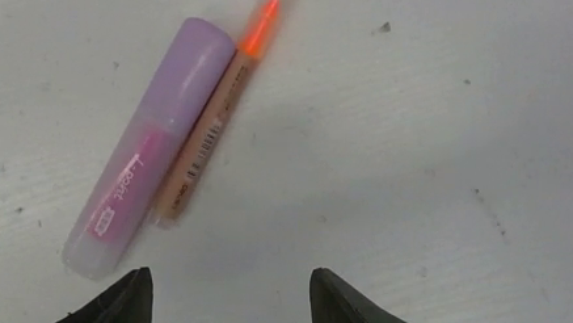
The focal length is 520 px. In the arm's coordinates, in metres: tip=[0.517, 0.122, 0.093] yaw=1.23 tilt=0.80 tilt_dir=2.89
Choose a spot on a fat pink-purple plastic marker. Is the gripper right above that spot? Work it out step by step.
Fat pink-purple plastic marker: pixel (152, 143)
Spot straight below the gripper: (248, 224)
Error right in the image ≈ -0.039 m
Error up in the image ≈ 0.035 m
Image right, in the arm's axes = (cos(yaw), sin(yaw)) = (cos(1.23), sin(1.23)) = (0.334, 0.942)
Image up, in the arm's axes = (-sin(yaw), cos(yaw)) = (-0.942, 0.334)
Move = error right × image right + error up × image up = -0.039 × (0.334, 0.942) + 0.035 × (-0.942, 0.334) = (-0.046, -0.025) m
New position = tip + move = (0.517, 0.122) + (-0.046, -0.025) = (0.471, 0.097) m
Distance to move = √((-0.046)² + (-0.025)²) = 0.052 m
Lined up (within 0.02 m)? 0.052 ≥ 0.02, so no
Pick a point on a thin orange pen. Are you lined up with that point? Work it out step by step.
Thin orange pen: pixel (222, 104)
Spot straight below the gripper: (248, 224)
Error right in the image ≈ -0.010 m
Error up in the image ≈ 0.052 m
Image right, in the arm's axes = (cos(yaw), sin(yaw)) = (cos(1.23), sin(1.23)) = (0.334, 0.942)
Image up, in the arm's axes = (-sin(yaw), cos(yaw)) = (-0.942, 0.334)
Move = error right × image right + error up × image up = -0.010 × (0.334, 0.942) + 0.052 × (-0.942, 0.334) = (-0.052, 0.008) m
New position = tip + move = (0.517, 0.122) + (-0.052, 0.008) = (0.465, 0.130) m
Distance to move = √((-0.052)² + 0.008²) = 0.053 m
Lined up (within 0.02 m)? 0.053 ≥ 0.02, so no
